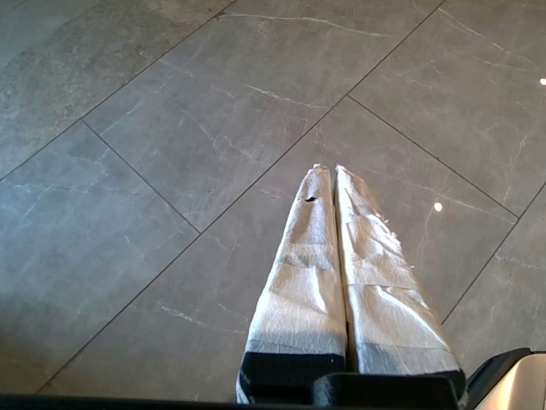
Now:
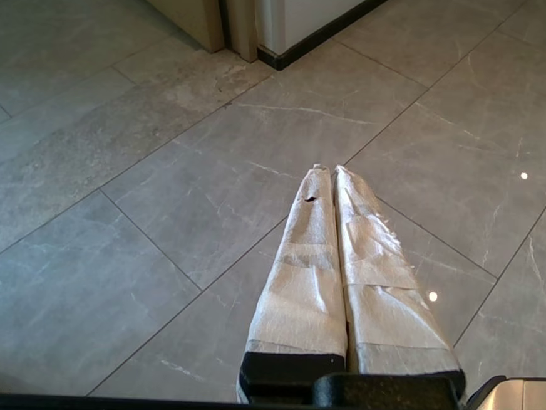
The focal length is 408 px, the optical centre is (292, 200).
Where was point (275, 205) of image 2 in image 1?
[276, 136]
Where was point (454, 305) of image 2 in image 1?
[470, 246]
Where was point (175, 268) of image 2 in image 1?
[170, 209]
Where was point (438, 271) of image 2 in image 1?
[455, 210]
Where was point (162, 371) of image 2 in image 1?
[163, 317]
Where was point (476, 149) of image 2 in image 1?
[506, 66]
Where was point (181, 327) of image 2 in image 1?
[180, 272]
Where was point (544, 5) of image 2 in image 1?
out of view
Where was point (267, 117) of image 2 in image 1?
[265, 29]
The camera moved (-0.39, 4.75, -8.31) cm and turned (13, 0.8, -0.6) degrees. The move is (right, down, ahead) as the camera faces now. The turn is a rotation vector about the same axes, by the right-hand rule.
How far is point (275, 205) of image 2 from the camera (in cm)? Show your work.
Match in image 1: (276, 136)
Lens distortion: small
Without the rotation = (276, 136) rotated by (-13, -0.8, 0.6) degrees = (271, 229)
Parallax in y = 229 - 205 = 24 px
Pixels from centre = 229 - 200 = 29 px
Depth = (focal length × move down - pixels from centre × move ahead) / parallax = (408 × 4.75 - 29 × (-8.31)) / 24 = (1938 - (-240.99)) / 24 = 2178.99 / 24 = 90.8 cm
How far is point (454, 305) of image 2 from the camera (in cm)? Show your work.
Match in image 1: (470, 246)
Lens distortion: small
Without the rotation = (470, 246) rotated by (-13, -0.8, 0.6) degrees = (472, 345)
Parallax in y = 345 - 305 = 40 px
Pixels from centre = 345 - 200 = 145 px
Depth = (focal length × move down - pixels from centre × move ahead) / parallax = (408 × 4.75 - 145 × (-8.31)) / 40 = (1938 - (-1204.95)) / 40 = 3142.95 / 40 = 78.6 cm
